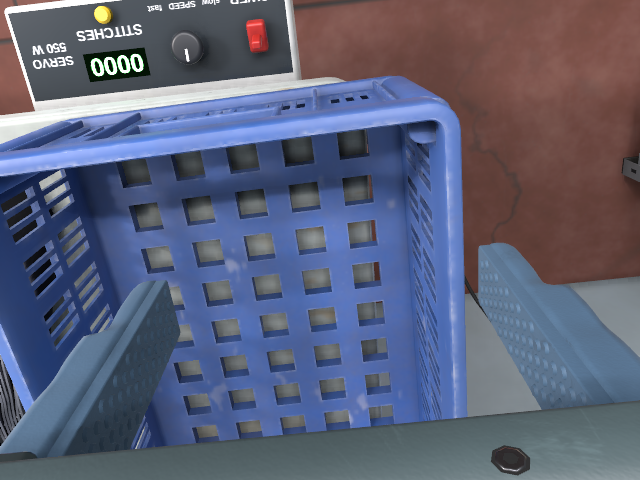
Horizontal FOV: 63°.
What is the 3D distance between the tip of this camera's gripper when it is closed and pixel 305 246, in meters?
0.331

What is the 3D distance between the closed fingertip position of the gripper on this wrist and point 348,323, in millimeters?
357

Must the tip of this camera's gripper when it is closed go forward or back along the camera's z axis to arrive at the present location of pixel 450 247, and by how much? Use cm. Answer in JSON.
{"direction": "forward", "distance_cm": 14.7}

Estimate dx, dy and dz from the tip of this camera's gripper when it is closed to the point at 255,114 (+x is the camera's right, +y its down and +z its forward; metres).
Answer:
(-0.044, -0.098, 0.176)

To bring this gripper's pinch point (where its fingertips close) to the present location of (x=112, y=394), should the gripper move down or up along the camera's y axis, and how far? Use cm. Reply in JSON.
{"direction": "down", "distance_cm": 1.9}

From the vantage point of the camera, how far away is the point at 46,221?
0.389 metres

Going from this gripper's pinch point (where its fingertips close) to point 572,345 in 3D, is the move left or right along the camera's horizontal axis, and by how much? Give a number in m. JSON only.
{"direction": "right", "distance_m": 0.050}

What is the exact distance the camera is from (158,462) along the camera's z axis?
0.073 metres

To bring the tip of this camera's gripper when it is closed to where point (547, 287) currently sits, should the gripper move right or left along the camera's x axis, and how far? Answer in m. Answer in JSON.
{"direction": "right", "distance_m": 0.055}

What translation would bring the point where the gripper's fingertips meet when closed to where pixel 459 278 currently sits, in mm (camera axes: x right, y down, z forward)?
(84, 8, 155)

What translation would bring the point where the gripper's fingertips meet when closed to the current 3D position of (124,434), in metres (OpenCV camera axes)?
(-0.046, 0.029, -0.044)

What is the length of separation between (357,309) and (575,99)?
951mm

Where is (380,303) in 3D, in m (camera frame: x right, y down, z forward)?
(0.162, 0.170, 1.383)

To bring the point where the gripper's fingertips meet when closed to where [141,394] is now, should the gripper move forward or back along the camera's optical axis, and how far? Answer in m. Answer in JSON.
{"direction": "back", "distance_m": 0.031}

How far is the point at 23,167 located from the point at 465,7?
1058 millimetres

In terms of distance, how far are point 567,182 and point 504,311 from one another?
4.160 ft

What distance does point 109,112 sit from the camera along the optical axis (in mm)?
443

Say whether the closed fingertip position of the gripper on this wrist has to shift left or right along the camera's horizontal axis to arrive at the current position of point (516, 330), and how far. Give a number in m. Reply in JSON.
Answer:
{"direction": "right", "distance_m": 0.048}

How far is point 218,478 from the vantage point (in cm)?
6.9

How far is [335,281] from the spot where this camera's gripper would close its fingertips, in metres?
0.333
